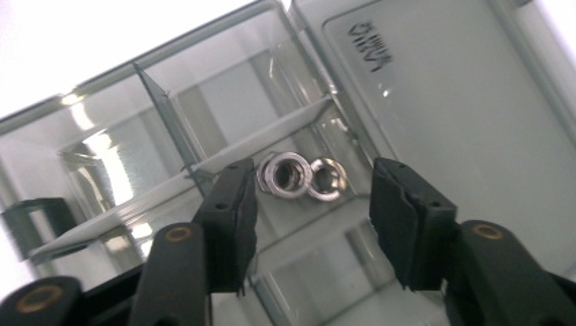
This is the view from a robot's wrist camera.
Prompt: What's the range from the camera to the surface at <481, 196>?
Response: 0.163 m

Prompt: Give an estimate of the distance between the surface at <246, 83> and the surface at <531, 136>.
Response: 0.166 m

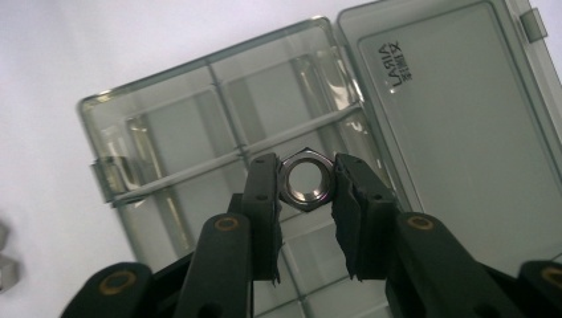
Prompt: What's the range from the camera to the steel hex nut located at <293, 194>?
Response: 0.101 m

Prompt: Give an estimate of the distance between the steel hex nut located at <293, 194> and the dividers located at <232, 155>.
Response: 0.087 m

